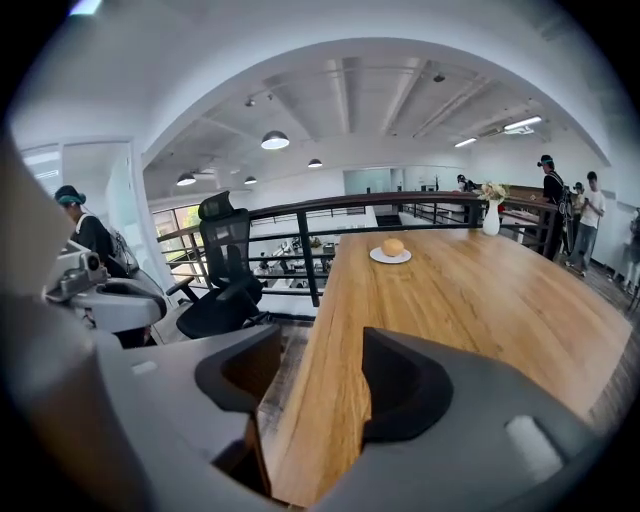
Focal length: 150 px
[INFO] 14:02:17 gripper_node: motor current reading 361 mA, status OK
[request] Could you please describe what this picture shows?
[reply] A gripper's wide-angle camera looks over a wooden table in a bright, white-walled space with a railing, an office chair and several people in the background.
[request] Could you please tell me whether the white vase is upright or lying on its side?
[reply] It is upright.
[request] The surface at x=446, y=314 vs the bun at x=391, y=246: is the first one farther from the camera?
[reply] No.
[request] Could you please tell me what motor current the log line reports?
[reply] 361 mA
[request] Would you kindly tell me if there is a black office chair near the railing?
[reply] Yes, there is a black office chair beside the railing.
